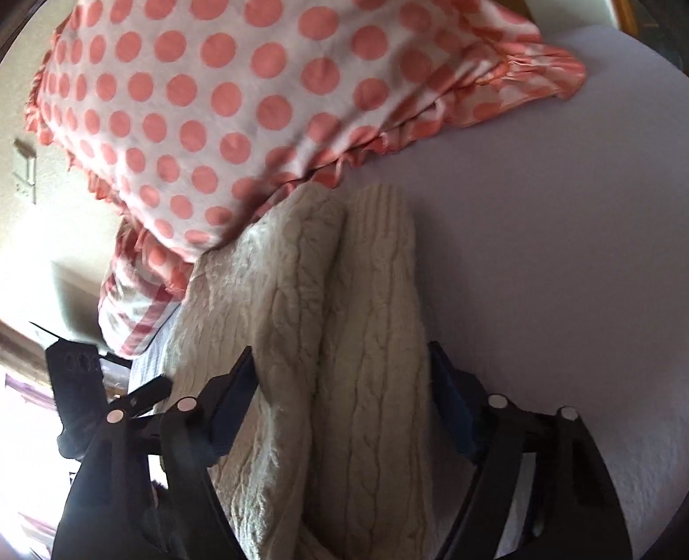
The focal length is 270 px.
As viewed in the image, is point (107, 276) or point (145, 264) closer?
point (145, 264)

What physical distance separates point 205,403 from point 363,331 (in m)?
0.068

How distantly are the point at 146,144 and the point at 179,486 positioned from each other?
0.263 metres

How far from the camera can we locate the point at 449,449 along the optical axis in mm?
94

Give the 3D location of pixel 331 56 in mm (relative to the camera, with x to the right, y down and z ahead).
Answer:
(-8, -159, 145)

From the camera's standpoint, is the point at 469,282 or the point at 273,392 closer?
the point at 273,392

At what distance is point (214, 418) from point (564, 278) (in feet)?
0.488

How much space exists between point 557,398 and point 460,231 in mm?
100

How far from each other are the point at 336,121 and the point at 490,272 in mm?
158

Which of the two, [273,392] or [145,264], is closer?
[273,392]

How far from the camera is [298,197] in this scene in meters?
0.162

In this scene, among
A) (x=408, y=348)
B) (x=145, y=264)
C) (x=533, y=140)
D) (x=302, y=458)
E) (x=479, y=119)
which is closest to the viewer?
(x=302, y=458)

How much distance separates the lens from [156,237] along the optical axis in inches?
10.66

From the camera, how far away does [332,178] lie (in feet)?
0.775

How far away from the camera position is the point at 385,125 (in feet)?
0.647

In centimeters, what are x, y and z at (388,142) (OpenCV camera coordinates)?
(3.6, -11.1, 19.9)

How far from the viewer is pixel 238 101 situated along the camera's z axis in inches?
6.46

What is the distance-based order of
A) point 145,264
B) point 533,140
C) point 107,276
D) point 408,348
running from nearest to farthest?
point 408,348 < point 533,140 < point 145,264 < point 107,276

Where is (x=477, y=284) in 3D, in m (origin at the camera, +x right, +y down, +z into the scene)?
(0.065, 0.002, 0.122)

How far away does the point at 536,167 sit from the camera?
11.8cm

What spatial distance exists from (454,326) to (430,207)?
0.076 metres

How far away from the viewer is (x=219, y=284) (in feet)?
0.757

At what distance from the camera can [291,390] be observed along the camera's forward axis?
0.097 m
